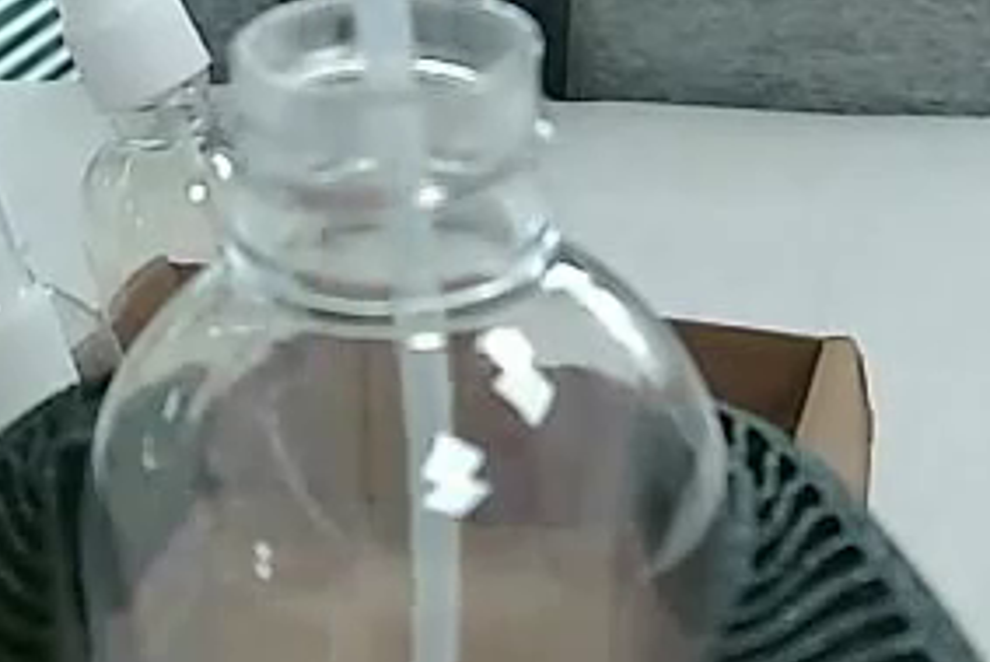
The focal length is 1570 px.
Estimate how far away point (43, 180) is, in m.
0.525
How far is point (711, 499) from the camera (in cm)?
10.8
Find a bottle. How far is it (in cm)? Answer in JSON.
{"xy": [264, 527], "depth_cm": 10.2}
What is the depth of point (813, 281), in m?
0.383
